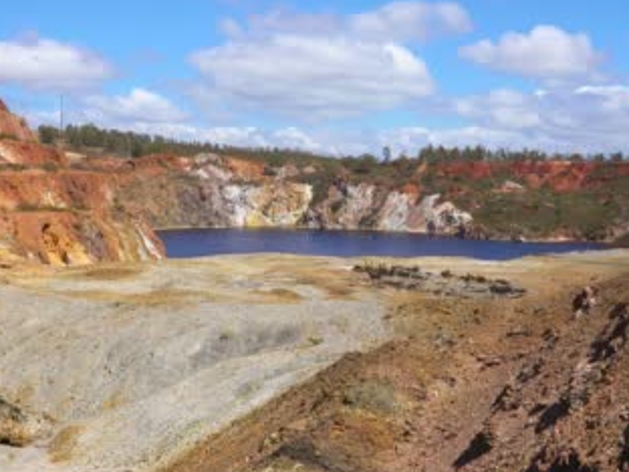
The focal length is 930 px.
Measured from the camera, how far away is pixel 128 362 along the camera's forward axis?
3179cm

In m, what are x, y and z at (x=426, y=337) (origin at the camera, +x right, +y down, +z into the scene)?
(3.57, 3.27, 29.98)

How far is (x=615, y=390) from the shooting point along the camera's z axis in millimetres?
16836

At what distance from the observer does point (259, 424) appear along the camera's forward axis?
946 inches

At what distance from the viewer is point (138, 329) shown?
112 ft

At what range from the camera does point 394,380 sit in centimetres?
2400

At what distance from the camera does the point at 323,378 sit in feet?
84.5

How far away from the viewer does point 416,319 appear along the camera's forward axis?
34.8 meters

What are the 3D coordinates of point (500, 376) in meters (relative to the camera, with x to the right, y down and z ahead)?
(4.83, 3.64, 24.39)

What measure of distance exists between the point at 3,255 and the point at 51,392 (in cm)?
2158

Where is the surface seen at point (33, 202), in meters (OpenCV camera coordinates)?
(-20.67, -2.44, 67.08)

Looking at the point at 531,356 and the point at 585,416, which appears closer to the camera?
the point at 585,416

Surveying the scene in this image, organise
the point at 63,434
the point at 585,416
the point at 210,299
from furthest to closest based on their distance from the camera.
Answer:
the point at 210,299 → the point at 63,434 → the point at 585,416

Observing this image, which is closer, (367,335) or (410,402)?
(410,402)

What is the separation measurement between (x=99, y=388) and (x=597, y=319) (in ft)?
52.8

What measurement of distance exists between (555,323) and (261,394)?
29.7 feet

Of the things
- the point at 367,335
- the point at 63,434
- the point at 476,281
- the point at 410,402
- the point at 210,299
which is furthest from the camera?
the point at 476,281

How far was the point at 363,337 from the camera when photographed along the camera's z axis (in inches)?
1290

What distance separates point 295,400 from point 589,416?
394 inches

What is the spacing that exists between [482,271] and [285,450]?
3470 centimetres

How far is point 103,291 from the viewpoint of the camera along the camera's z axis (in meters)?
42.5

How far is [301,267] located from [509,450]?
38.2 meters

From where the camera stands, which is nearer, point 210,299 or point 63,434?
point 63,434
